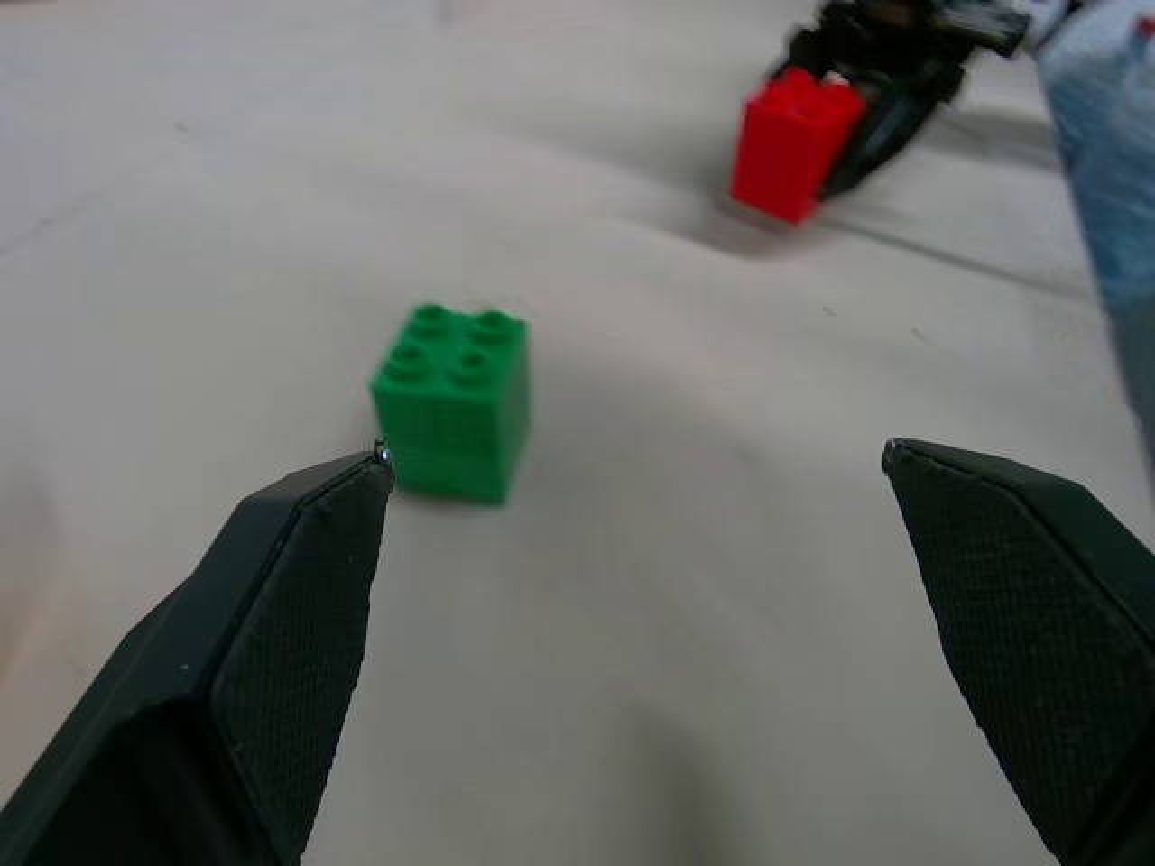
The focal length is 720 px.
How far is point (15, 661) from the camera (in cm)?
15.0
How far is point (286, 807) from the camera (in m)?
0.07
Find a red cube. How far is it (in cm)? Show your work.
Pixel: (794, 147)
Endpoints: (742, 116), (834, 163)
Apparent span = sqrt((834 - 742)**2 + (163 - 116)**2) = 103 px
Real span ~ 3.6 cm
Depth = focal length * real span / apparent span = 720 * 3.6 / 103 = 25.2 cm
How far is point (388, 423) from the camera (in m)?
0.16
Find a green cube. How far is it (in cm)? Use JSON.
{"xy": [453, 403], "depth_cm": 15.7}
